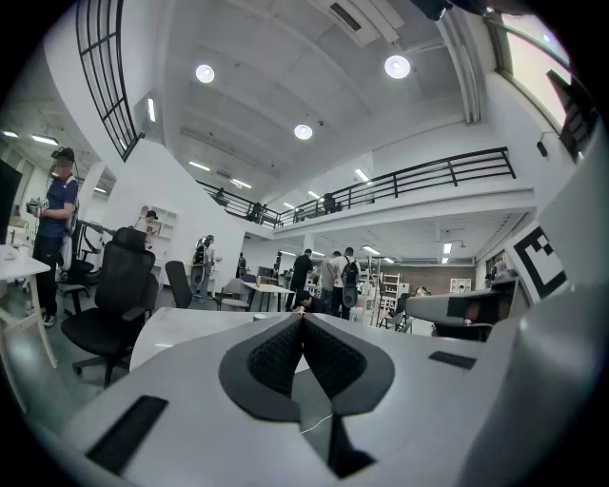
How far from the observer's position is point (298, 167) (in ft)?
19.30

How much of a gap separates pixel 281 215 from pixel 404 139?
17.947 ft

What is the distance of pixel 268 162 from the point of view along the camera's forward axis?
6.15 meters

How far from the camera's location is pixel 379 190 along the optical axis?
3.01 meters

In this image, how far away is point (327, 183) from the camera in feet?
20.55

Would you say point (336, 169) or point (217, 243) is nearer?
point (217, 243)

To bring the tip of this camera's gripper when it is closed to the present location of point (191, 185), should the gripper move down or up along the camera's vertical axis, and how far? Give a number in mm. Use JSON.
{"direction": "up", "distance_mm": 1588}

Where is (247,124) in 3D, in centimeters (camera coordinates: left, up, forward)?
(204.6, 458.0, 431.0)

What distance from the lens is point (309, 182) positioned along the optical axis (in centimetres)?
641.0

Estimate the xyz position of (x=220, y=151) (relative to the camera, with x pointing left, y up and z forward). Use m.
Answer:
(3.851, 4.400, 5.554)

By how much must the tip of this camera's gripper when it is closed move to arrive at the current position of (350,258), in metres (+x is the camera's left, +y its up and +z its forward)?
(-0.976, -0.222, 2.701)

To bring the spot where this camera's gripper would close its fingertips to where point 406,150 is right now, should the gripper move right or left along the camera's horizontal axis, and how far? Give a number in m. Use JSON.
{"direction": "right", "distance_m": 2.660}

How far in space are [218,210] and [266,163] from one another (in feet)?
13.26

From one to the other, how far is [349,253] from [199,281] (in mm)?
3457

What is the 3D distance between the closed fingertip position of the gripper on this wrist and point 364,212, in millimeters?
3272

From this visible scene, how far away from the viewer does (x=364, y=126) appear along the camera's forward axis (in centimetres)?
345.6

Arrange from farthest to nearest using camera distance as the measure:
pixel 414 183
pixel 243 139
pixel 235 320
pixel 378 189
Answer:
1. pixel 243 139
2. pixel 378 189
3. pixel 414 183
4. pixel 235 320

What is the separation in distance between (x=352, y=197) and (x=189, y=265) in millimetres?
4548

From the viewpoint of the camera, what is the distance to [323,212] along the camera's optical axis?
469.9 centimetres

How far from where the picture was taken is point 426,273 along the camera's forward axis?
495.5cm

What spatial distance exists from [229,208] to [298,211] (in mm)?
2783

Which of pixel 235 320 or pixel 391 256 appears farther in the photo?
pixel 391 256

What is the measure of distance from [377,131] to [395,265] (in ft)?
18.29

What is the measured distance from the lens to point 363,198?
3493mm

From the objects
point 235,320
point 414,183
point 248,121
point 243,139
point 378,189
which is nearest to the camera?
point 235,320

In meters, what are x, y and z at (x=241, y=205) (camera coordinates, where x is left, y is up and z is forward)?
(2.559, 1.638, 5.686)

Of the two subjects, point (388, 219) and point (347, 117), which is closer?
point (388, 219)
